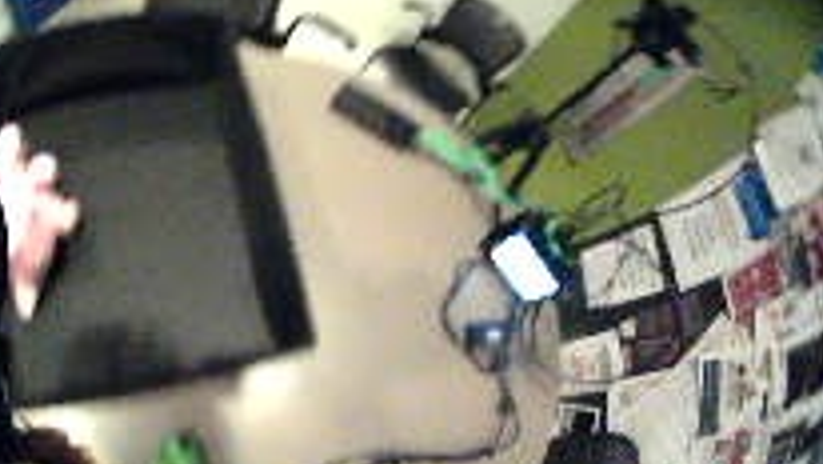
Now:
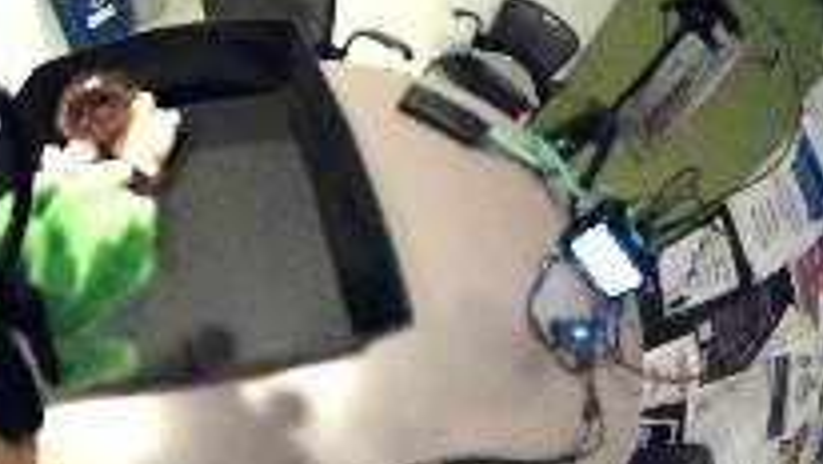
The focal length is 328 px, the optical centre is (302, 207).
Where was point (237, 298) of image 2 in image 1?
[159, 302]
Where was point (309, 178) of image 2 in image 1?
[232, 179]
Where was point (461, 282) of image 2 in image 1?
[380, 286]
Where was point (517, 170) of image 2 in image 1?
[444, 174]
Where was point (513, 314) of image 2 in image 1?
[429, 315]
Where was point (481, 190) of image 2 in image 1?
[406, 193]
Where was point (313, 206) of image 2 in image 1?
[235, 208]
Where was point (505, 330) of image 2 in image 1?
[421, 330]
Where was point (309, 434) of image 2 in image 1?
[239, 434]
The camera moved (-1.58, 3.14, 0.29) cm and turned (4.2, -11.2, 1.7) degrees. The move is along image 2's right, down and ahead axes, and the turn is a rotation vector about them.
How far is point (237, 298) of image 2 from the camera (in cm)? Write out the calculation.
Same point in image 1: (159, 302)
Lens distortion: too large to triangulate
Depth by eye ≈ 31.0 cm
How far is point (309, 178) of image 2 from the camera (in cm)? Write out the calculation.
Same point in image 1: (232, 179)
Lens distortion: small
Corrected for the turn = (232, 179) rotated by (-4.2, 11.2, -1.7) degrees = (297, 205)
Parallax in y = 205 - 178 = 27 px
Pixels from centre = 205 - 207 = -2 px
Depth = (focal length * move down - pixels from centre * move ahead) / parallax = (328 * 3.14 - (-2) * 0.29) / 27 = (1029.92 - (-0.58)) / 27 = 1030.5 / 27 = 38.2 cm
